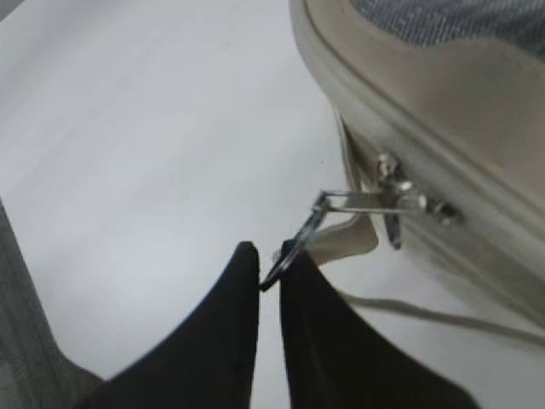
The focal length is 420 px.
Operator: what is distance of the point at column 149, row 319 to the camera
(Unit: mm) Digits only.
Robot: 247
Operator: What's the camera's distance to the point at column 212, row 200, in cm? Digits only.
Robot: 26.0
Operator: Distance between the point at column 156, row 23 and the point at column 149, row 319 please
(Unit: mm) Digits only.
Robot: 223
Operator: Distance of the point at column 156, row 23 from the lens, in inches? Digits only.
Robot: 12.9
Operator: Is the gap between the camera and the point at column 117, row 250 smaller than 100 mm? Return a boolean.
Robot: False
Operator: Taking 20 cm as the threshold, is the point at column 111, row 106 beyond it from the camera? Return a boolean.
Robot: True
